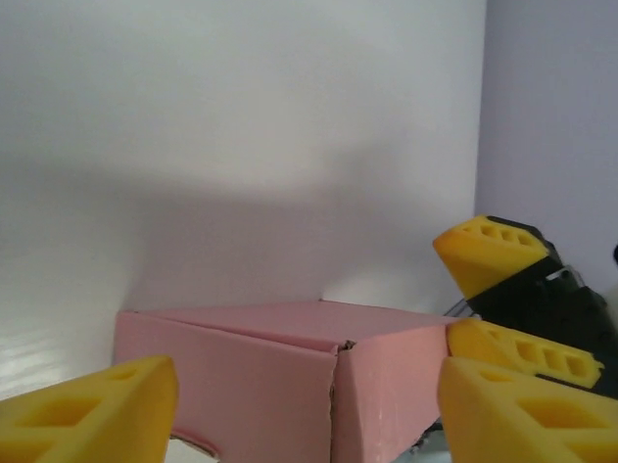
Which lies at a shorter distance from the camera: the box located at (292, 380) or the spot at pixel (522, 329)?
box located at (292, 380)

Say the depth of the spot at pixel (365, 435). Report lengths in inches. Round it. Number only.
4

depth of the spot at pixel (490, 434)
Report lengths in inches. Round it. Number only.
3

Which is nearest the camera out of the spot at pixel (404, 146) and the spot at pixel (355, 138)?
spot at pixel (355, 138)

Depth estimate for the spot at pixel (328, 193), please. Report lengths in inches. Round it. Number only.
11

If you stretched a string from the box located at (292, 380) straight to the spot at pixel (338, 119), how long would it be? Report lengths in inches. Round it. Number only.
9

